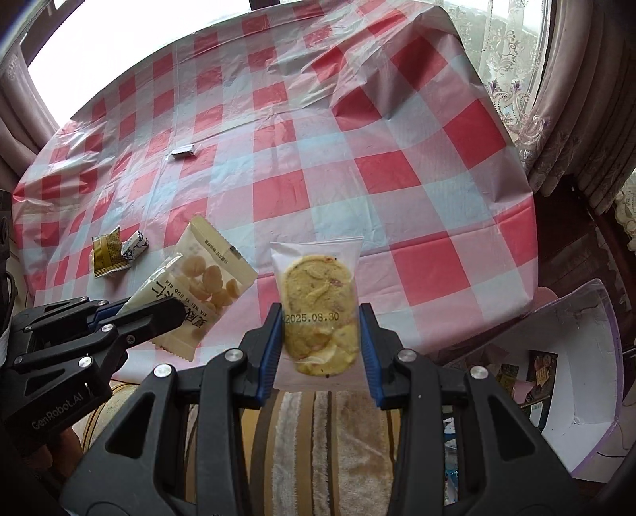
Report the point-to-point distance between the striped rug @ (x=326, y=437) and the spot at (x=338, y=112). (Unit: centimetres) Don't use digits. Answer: Thirty-four centimetres
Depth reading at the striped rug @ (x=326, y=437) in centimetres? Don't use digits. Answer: Ten centimetres
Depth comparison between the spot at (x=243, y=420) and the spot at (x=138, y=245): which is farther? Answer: The spot at (x=138, y=245)
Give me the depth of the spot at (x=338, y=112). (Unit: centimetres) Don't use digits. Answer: Twenty-nine centimetres
